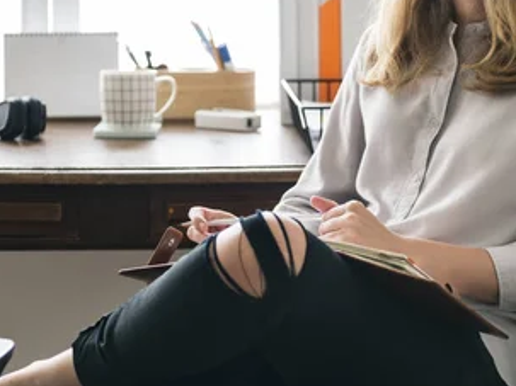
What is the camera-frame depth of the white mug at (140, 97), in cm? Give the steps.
Edge pixels: (99, 94), (176, 94)
Actual size parallel to the image plane: about 12.9 cm
Size in pixels = 176 - 99 = 77 px
Focal length: about 1240 px
Depth = focal length * actual size / size in pixels = 1240 * 12.9 / 77 = 207.7 cm
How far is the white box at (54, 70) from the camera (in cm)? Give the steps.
Edge pixels: (3, 66), (119, 66)
Actual size parallel to the image plane: about 21.4 cm
Size in pixels = 119 - 3 = 116 px
Depth = focal length * actual size / size in pixels = 1240 * 21.4 / 116 = 228.8 cm
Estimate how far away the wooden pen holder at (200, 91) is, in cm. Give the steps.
Edge pixels: (157, 95), (255, 93)
Actual size parallel to the image plane: about 18.3 cm
Size in pixels = sqrt((255 - 157)^2 + (95 - 93)^2) = 98 px
Depth = focal length * actual size / size in pixels = 1240 * 18.3 / 98 = 231.6 cm
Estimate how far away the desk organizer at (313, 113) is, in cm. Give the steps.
Edge pixels: (311, 78), (311, 152)
Actual size parallel to the image plane: about 13.0 cm
Size in pixels = 152 - 78 = 74 px
Depth = focal length * actual size / size in pixels = 1240 * 13.0 / 74 = 217.8 cm
